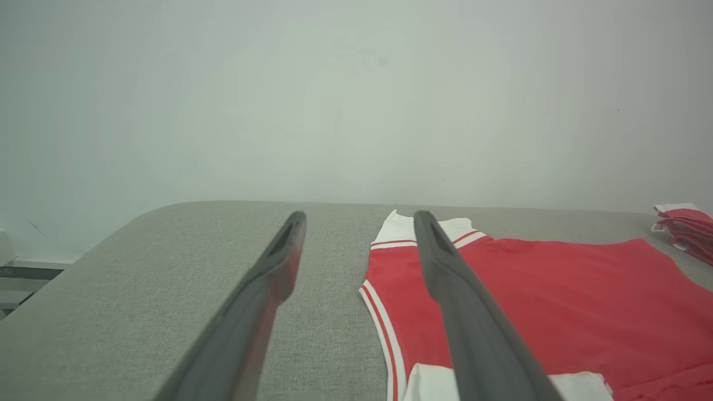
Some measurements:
Between the spot at (x=332, y=265) and the spot at (x=536, y=318), what's the distance?
[a] 43.7 centimeters
[b] 21.9 centimeters
b
Which is closest to the camera between the spot at (x=372, y=273) and the spot at (x=477, y=313)?
[a] the spot at (x=372, y=273)
[b] the spot at (x=477, y=313)
b
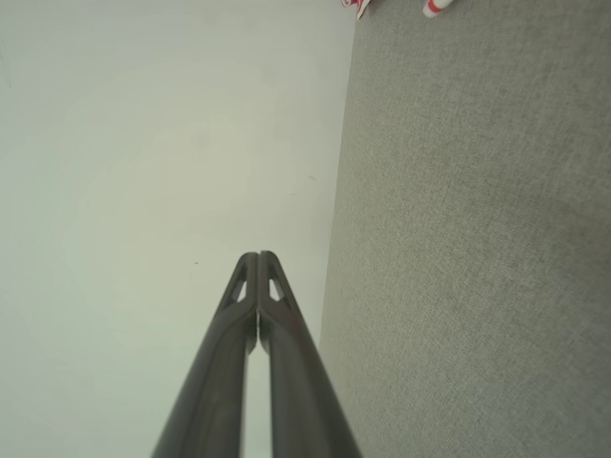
Between the spot at (x=247, y=182) and the spot at (x=172, y=64), what's the distance?
[a] 22.4 centimeters
[b] 14.6 centimeters
a
Which is closest to the camera between the spot at (x=83, y=304) and the spot at (x=559, y=78)?
[a] the spot at (x=559, y=78)
[b] the spot at (x=83, y=304)
a
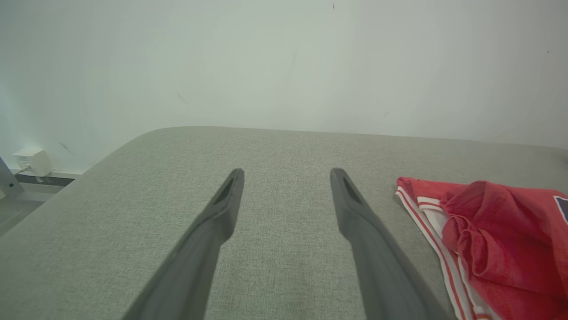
Between the spot at (x=282, y=104) and the spot at (x=332, y=46), what's the distance?
[a] 19.2 centimeters
[b] 179.8 centimeters
[c] 85.3 centimeters
[d] 40.5 centimeters
a
Which is closest to the camera between the spot at (x=502, y=86) and the spot at (x=244, y=300)?
[a] the spot at (x=502, y=86)
[b] the spot at (x=244, y=300)
b
